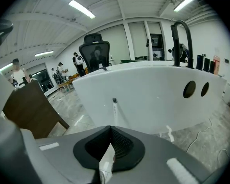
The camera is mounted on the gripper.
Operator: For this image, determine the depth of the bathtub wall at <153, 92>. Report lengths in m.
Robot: 0.25 m
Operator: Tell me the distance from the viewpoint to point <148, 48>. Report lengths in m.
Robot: 2.36 m
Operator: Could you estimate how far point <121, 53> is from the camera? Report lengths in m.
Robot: 2.75 m
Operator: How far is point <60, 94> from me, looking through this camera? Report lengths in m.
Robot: 2.24 m
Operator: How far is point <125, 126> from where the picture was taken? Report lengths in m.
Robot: 0.39 m
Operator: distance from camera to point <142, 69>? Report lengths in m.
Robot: 0.21 m
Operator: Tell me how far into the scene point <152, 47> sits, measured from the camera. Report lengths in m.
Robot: 2.35 m
